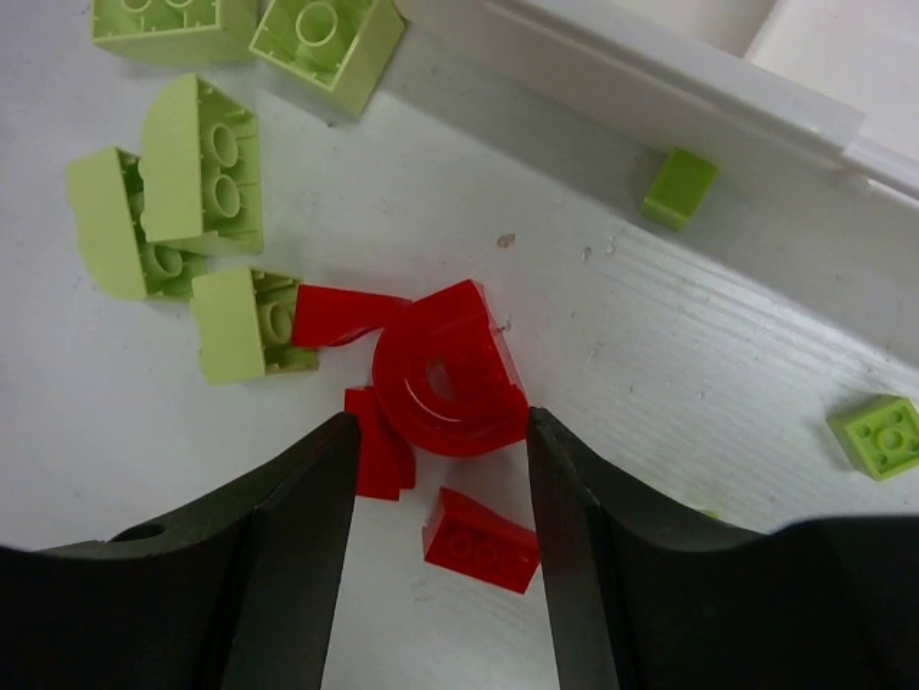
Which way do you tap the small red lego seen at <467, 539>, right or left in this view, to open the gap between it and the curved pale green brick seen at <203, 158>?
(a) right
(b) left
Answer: (a) right
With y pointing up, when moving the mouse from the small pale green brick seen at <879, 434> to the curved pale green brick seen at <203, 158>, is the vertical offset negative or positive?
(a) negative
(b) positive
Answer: (b) positive
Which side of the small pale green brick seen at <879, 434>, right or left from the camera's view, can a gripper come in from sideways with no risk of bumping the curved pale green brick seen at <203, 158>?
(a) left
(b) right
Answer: (b) right
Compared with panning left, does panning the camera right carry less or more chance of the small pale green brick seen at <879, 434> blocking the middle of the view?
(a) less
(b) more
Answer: (b) more
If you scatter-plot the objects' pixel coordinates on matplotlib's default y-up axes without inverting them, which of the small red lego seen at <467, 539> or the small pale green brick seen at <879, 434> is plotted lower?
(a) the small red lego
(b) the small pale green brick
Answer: (b) the small pale green brick
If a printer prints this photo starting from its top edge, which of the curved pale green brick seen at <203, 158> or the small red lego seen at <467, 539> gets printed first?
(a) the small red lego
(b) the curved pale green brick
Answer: (b) the curved pale green brick
